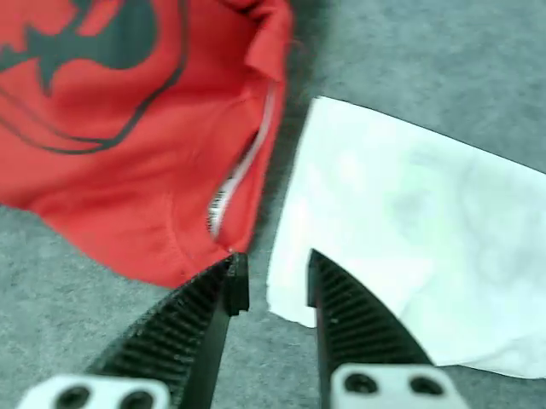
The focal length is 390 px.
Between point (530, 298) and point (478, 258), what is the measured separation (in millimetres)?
43

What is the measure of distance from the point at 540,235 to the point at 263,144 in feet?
0.616

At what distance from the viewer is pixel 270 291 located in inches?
9.62

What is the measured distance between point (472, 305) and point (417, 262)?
0.044 m

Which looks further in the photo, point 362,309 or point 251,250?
point 251,250

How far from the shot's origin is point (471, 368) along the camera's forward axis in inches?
9.71

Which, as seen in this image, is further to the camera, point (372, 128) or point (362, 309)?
point (372, 128)

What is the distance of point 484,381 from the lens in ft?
0.809

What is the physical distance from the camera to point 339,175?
0.244 m

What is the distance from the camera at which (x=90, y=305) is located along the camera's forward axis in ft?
0.798

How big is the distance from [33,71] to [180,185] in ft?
0.280

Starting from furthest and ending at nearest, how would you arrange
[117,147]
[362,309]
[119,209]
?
[119,209] → [117,147] → [362,309]

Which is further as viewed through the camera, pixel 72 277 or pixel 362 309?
pixel 72 277

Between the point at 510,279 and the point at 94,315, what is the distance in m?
0.264

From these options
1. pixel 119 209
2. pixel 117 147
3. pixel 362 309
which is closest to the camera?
pixel 362 309

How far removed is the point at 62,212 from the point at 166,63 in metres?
0.107

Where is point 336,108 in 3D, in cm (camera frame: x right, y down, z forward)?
(4.6, -5.8, 24.2)

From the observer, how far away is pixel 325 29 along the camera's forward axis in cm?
24.7

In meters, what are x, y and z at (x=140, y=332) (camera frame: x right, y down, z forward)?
(-0.029, 0.031, 0.092)

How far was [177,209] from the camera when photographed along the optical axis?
0.219 metres

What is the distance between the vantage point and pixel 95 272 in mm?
243

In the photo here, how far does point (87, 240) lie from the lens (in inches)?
8.63

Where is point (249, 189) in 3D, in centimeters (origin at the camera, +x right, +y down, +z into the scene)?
(-0.8, -0.7, 22.3)
